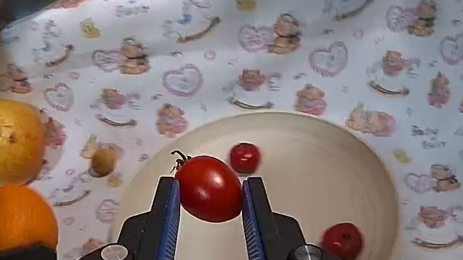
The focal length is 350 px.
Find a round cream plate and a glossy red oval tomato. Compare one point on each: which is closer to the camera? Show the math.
Round cream plate: pixel (322, 176), depth ≈ 24.8 cm
Glossy red oval tomato: pixel (208, 184), depth ≈ 11.9 cm
Comparison: 11.9 < 24.8
Closer: glossy red oval tomato
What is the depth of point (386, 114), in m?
0.296
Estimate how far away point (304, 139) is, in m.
0.276
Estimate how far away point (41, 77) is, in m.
0.315
